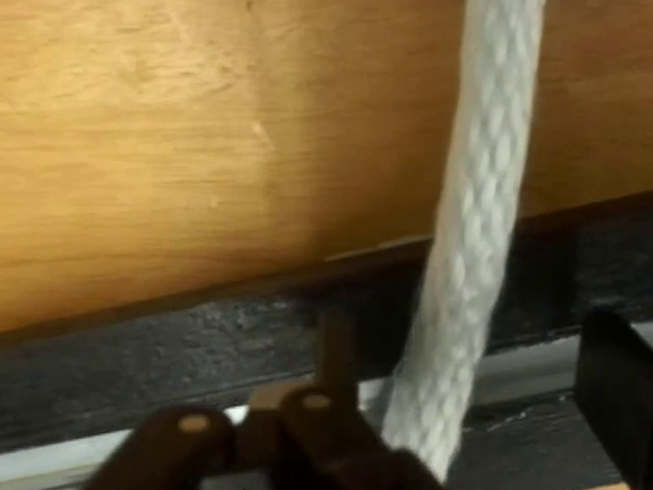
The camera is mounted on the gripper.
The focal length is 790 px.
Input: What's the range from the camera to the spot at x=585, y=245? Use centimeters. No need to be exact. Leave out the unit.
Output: 18
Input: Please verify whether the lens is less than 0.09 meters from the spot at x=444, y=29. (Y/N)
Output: N
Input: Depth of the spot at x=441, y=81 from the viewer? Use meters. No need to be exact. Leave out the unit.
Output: 0.22
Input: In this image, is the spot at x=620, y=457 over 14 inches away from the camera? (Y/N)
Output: N
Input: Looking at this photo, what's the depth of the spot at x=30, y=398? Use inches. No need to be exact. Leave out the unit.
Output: 8
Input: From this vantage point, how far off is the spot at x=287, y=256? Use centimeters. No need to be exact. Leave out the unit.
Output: 24
